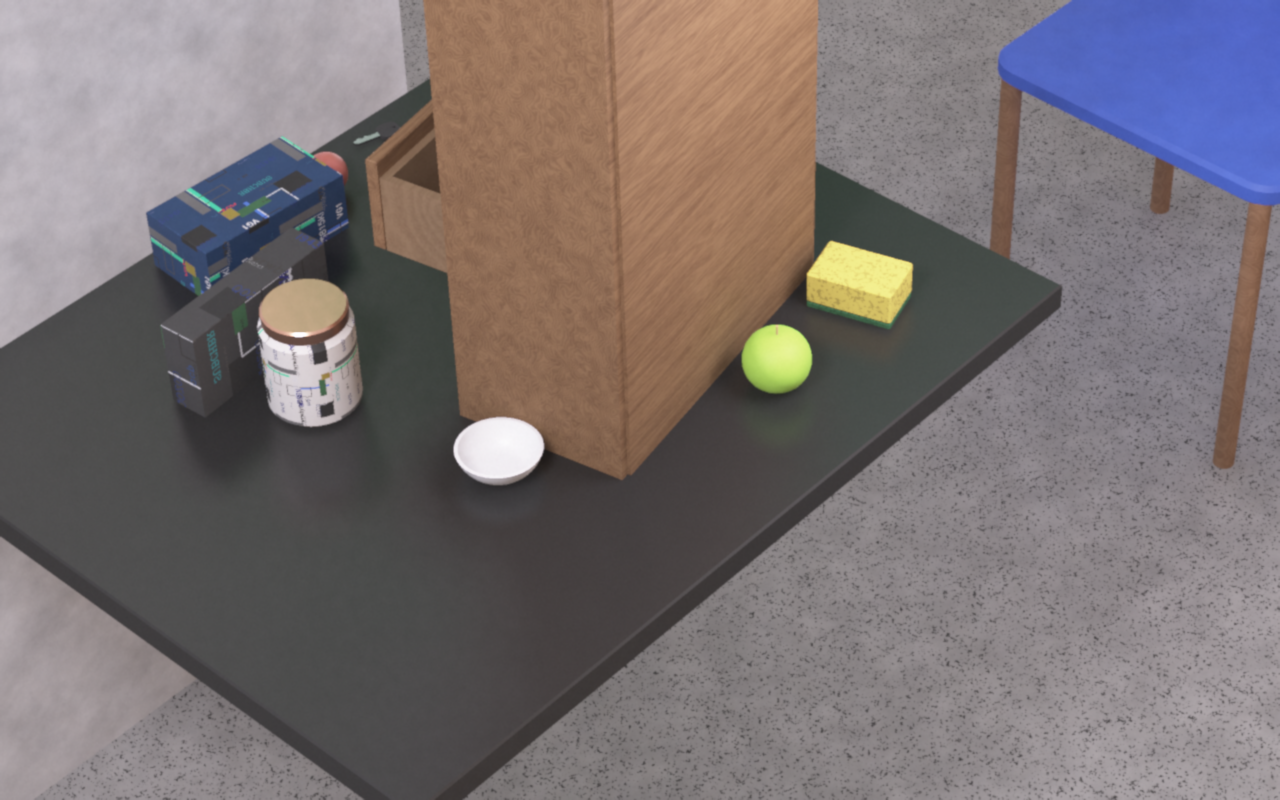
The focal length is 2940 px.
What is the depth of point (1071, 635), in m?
3.603
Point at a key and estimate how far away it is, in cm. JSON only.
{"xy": [380, 133], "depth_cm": 298.2}
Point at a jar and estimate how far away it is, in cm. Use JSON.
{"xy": [309, 353], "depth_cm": 259.2}
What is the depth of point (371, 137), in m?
2.978
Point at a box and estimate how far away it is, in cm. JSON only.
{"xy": [229, 323], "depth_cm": 264.2}
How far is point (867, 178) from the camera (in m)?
4.300
